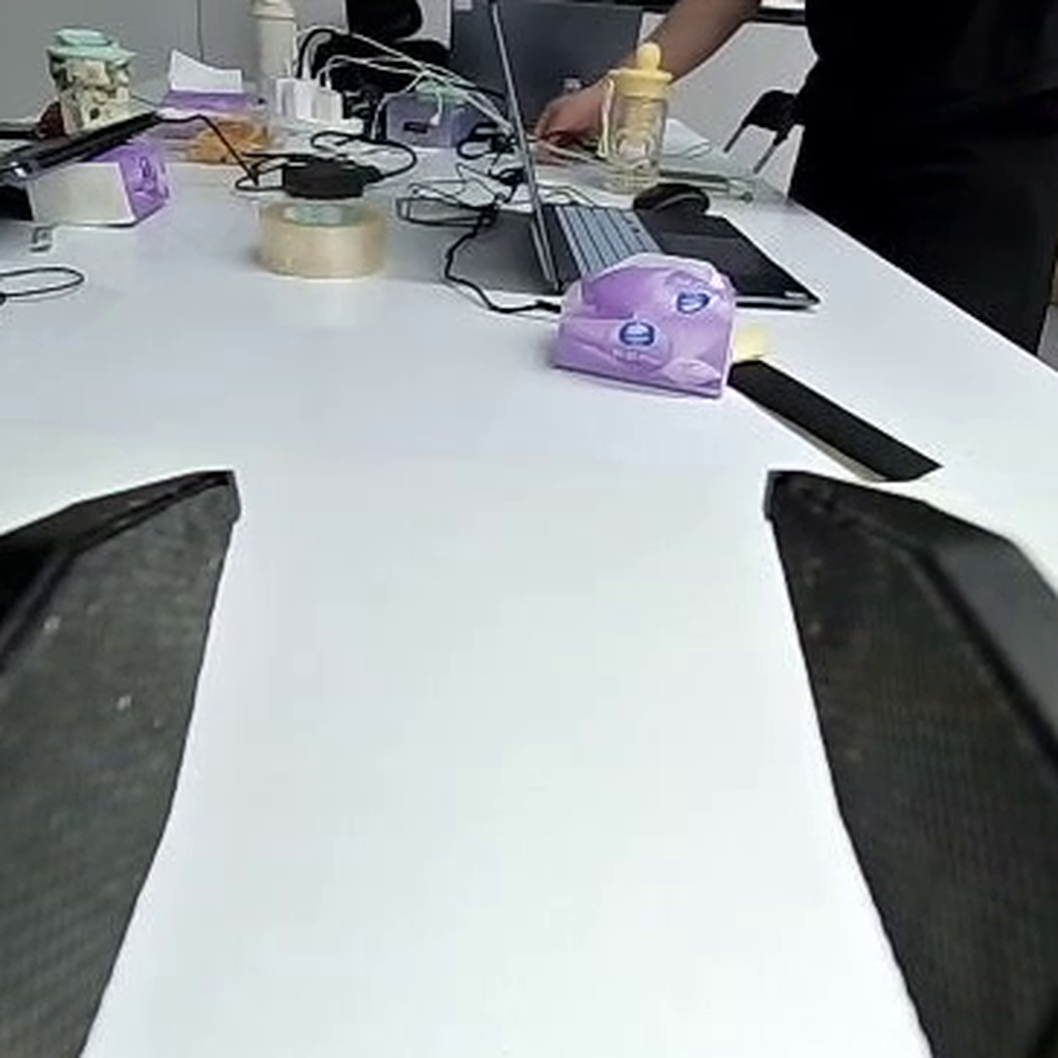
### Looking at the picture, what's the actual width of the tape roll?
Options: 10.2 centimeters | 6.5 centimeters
10.2 centimeters

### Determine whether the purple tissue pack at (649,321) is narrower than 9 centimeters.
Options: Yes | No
No

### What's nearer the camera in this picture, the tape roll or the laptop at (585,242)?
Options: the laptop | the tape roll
the tape roll

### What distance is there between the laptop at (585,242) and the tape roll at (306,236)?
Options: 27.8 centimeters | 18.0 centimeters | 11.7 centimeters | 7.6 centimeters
27.8 centimeters

